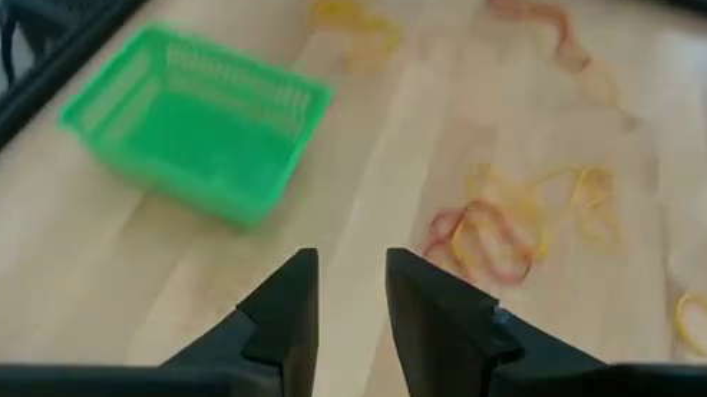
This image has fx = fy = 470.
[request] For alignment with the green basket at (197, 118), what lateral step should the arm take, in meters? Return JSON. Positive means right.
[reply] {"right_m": -0.10}
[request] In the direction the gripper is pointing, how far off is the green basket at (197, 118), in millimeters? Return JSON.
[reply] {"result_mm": 273}
